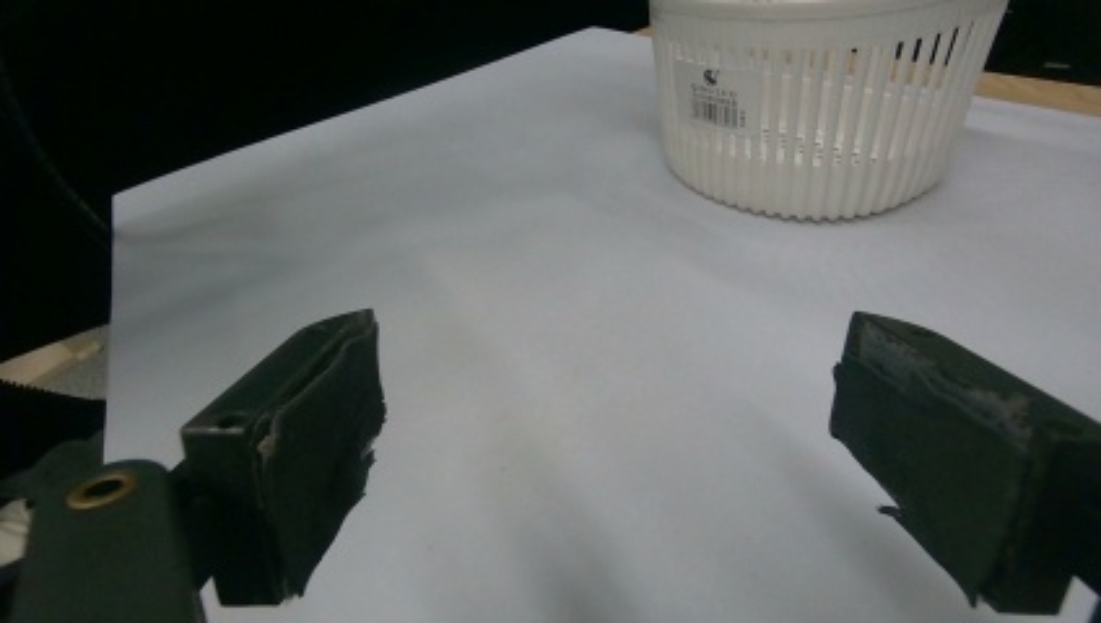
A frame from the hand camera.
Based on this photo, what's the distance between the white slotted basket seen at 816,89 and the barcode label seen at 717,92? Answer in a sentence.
Measured point to point, the white slotted basket seen at 816,89 and the barcode label seen at 717,92 are 4.3 centimeters apart.
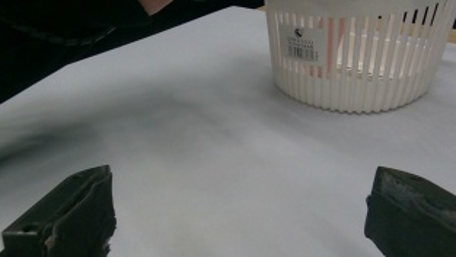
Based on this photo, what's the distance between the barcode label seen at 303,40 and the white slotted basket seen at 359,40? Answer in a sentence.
Measured point to point, the barcode label seen at 303,40 and the white slotted basket seen at 359,40 are 4.3 centimeters apart.
